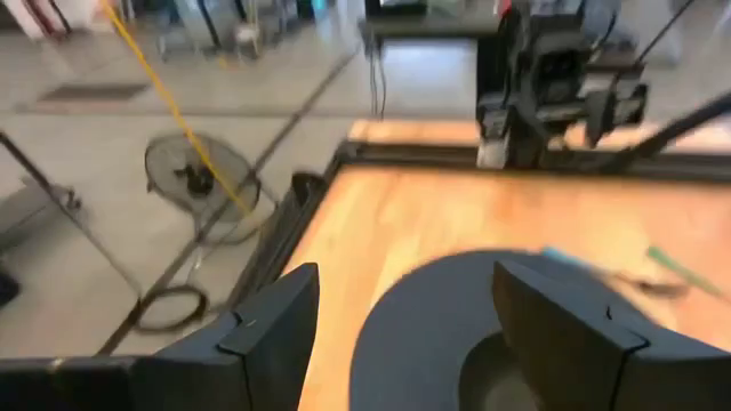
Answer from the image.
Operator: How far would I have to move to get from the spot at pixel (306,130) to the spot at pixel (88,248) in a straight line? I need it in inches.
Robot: Straight line: 61.1 in.
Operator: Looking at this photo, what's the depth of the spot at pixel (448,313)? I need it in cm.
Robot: The spot at pixel (448,313) sits about 49.1 cm away.
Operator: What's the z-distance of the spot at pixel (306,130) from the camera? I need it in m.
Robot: Looks like 2.763 m.
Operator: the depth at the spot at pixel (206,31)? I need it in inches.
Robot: Somewhere near 183.9 in.
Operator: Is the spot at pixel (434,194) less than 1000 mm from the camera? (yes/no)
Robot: yes
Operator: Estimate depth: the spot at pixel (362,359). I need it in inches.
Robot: Approximately 18.1 in.
